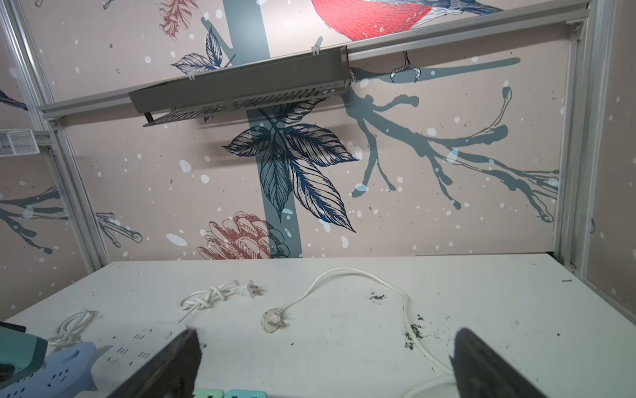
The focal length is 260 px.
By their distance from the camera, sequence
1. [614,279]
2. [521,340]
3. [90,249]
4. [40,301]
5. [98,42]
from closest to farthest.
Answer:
[521,340], [614,279], [98,42], [40,301], [90,249]

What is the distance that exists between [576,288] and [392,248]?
0.316 m

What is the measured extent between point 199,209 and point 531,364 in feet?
2.354

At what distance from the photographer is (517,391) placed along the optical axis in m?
0.064

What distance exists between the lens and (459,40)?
0.473 m

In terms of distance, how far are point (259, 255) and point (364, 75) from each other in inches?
19.16

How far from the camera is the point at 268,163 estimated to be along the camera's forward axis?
24.91 inches

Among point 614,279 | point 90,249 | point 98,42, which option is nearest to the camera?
point 614,279

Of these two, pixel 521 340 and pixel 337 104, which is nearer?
pixel 521 340

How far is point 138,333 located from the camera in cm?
41.2

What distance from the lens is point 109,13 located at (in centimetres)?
61.7

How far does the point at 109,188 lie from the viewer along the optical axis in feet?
2.455

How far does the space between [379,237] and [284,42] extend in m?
0.463

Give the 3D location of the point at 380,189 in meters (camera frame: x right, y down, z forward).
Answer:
(0.144, -0.020, 0.585)

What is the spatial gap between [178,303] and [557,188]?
78.8cm

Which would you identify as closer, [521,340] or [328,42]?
[521,340]

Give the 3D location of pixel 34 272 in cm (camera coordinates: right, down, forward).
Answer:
(-71.3, 17.1, 67.4)

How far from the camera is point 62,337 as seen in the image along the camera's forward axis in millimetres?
478

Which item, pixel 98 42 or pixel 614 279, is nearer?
pixel 614 279

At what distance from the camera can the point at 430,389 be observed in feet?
0.954

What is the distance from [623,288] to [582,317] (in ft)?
0.466

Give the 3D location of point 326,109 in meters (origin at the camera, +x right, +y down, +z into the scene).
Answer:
(0.020, -0.189, 0.570)

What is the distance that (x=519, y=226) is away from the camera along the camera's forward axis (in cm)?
52.9
